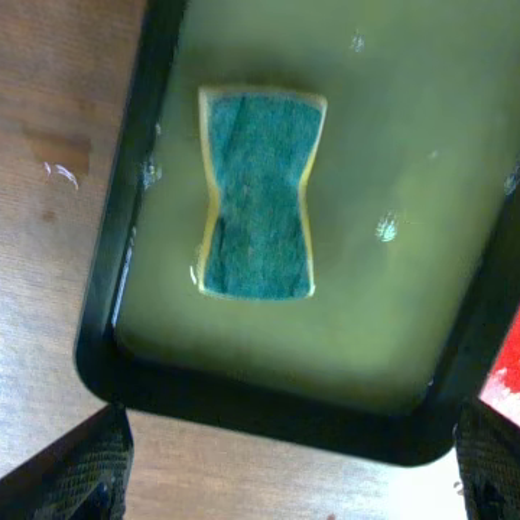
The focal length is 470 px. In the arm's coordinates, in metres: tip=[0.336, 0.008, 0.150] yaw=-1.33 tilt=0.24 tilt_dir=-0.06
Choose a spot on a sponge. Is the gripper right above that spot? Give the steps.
Sponge: pixel (259, 122)
Spot straight below the gripper: (276, 277)
Error right in the picture ≈ -0.007 m
Error up in the picture ≈ 0.067 m
Picture right, in the arm's axes = (cos(yaw), sin(yaw)) = (cos(-1.33), sin(-1.33)) = (0.238, -0.971)
Picture up, in the arm's axes = (-sin(yaw), cos(yaw)) = (0.971, 0.238)
Move = error right × picture right + error up × picture up = -0.007 × (0.238, -0.971) + 0.067 × (0.971, 0.238) = (0.063, 0.023) m
Goal = tip + move = (0.336, 0.008) + (0.063, 0.023) = (0.399, 0.031) m
Distance to move = √(0.063² + 0.023²) = 0.067 m
Lined up (within 0.02 m)? 0.067 ≥ 0.02, so no
